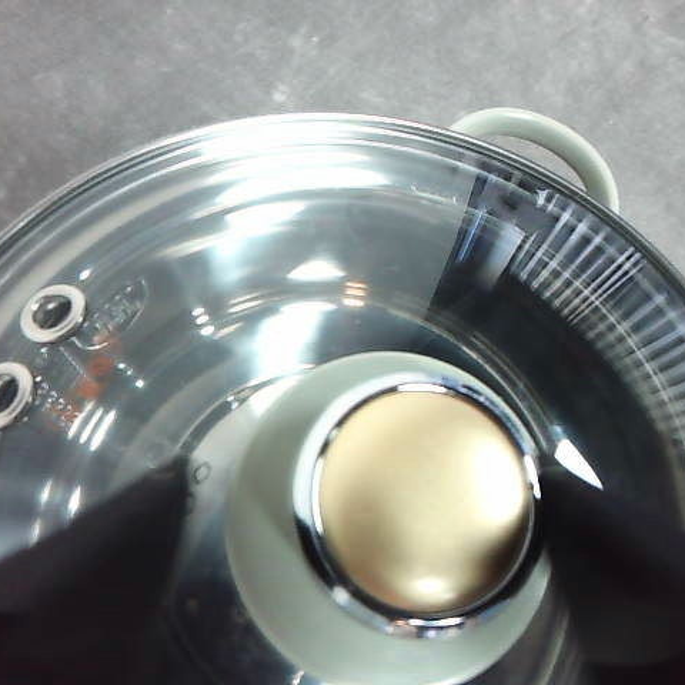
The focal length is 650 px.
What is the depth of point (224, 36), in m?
0.375
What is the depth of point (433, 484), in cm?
11.5
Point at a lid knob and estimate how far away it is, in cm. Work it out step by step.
Pixel: (424, 500)
Edges: (344, 421), (503, 580)
Span in the image = sqrt((503 - 344)**2 + (580 - 421)**2) = 225 px
Actual span ~ 3.8 cm
Distance from the camera = focal length * actual span / span in the image = 650 * 3.8 / 225 = 11.0 cm
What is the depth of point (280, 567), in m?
0.126
